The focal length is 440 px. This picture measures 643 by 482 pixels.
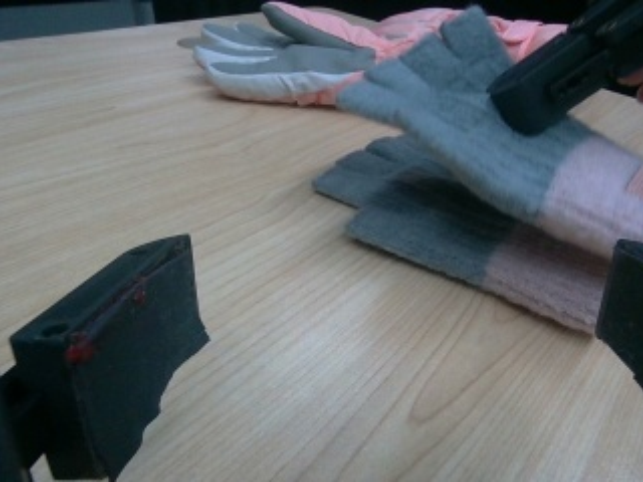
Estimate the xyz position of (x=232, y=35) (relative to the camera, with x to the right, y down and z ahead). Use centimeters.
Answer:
(-7.3, -17.0, 36.5)

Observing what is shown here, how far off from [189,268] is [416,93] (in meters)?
0.14

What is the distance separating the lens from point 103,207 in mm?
218

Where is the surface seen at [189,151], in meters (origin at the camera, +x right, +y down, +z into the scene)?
(-0.078, -0.053, 0.267)

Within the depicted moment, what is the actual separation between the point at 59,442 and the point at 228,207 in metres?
0.17

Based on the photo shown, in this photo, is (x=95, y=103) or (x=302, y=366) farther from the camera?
(x=95, y=103)

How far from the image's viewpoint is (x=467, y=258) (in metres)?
0.18

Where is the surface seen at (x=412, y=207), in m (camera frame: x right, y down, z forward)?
(0.045, -0.016, 0.212)

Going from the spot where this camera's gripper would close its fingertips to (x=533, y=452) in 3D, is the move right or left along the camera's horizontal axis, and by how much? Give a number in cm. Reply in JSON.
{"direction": "right", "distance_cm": 4.6}

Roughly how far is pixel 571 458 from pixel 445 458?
0.130 feet

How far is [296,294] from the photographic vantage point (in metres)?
0.18

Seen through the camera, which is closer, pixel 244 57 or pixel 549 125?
pixel 549 125

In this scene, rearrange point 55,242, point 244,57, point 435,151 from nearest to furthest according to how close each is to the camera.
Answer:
point 435,151, point 55,242, point 244,57

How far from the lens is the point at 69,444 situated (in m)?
0.06

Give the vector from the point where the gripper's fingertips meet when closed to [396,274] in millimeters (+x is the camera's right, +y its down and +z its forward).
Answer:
(14, 7, 76)

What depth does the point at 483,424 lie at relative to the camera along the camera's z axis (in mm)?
134

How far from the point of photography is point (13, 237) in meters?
0.20

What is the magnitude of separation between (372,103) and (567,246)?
10.9cm

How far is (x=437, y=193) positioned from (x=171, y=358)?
167 millimetres

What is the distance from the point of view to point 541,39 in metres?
0.35

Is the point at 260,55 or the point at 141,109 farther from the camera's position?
the point at 260,55

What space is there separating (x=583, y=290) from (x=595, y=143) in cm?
6.1

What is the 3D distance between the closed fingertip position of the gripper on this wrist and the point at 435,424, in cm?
5.7

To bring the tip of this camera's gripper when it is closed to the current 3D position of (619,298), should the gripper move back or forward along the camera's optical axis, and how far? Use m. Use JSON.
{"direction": "back", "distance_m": 0.030}

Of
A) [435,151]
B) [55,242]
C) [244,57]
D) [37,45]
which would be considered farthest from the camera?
[37,45]

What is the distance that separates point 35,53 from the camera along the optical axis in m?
0.39

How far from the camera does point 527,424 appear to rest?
135mm
